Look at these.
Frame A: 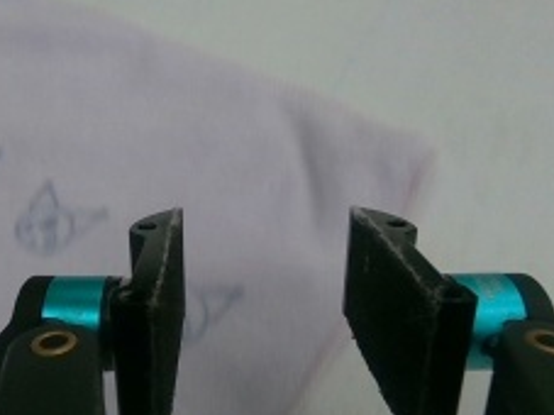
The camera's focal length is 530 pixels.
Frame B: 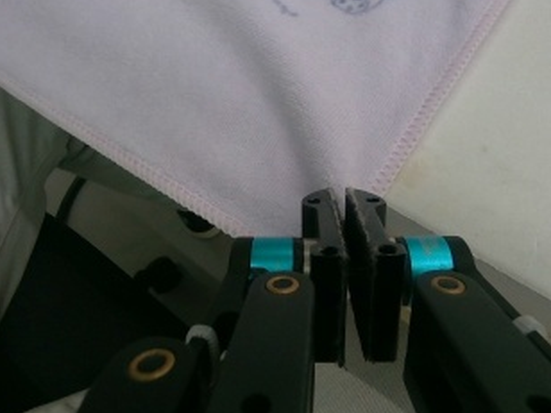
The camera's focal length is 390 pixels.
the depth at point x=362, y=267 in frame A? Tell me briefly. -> About 10 centimetres from the camera.
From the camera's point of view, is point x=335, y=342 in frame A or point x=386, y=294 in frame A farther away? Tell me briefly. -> Point x=335, y=342 in frame A sits farther back.
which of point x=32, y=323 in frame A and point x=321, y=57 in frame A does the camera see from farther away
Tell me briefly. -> Point x=321, y=57 in frame A is the more distant one.
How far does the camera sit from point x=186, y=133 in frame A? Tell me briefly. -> Approximately 20 centimetres.
